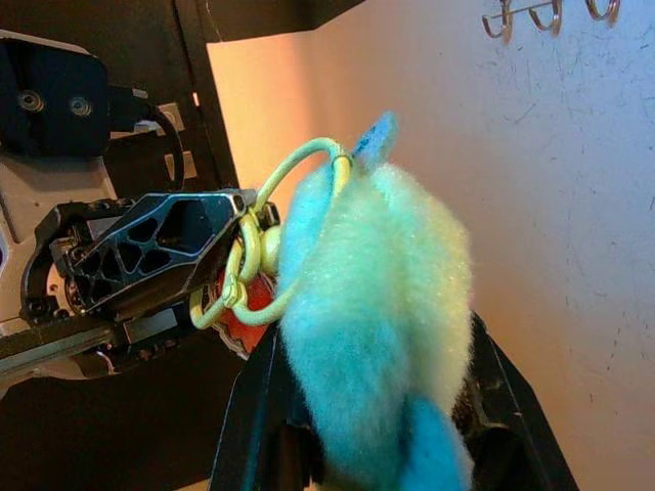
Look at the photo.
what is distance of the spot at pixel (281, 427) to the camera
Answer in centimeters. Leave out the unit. 6.7
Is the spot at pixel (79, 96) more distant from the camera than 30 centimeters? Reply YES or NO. NO.
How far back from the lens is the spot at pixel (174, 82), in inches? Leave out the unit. 31.7
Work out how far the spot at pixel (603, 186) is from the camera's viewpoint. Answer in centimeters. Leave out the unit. 24.3
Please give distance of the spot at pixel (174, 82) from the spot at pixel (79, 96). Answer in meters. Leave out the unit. 0.732
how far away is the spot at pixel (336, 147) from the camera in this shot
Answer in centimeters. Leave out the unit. 8.7
